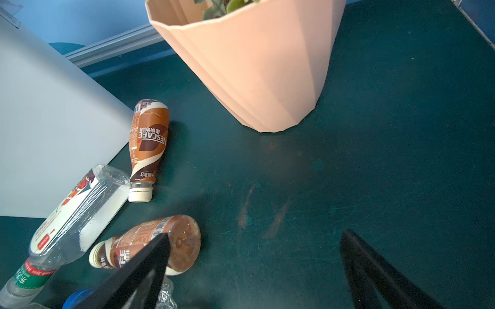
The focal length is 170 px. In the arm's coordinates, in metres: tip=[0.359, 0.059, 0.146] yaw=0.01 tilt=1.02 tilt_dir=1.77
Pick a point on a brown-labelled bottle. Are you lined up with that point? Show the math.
Brown-labelled bottle: pixel (184, 240)
Spot straight below the gripper: (279, 247)
Gap right in the picture ≈ -0.102 m
Gap up in the picture ≈ 0.007 m
Picture right, in the arm's axes = (cos(yaw), sin(yaw)) = (cos(0.01), sin(0.01)) = (1.000, 0.010)
Picture up, in the arm's axes = (-sin(yaw), cos(yaw)) = (-0.010, 1.000)
Move = gap right × picture right + gap up × picture up = -0.102 × (1.000, 0.010) + 0.007 × (-0.010, 1.000) = (-0.102, 0.006) m
New position = tip + move = (0.359, 0.059) + (-0.102, 0.006) = (0.257, 0.065) m
Length of the move = √((-0.102)² + 0.006²) = 0.102 m
Lined up (within 0.02 m)? 0.102 ≥ 0.02, so no
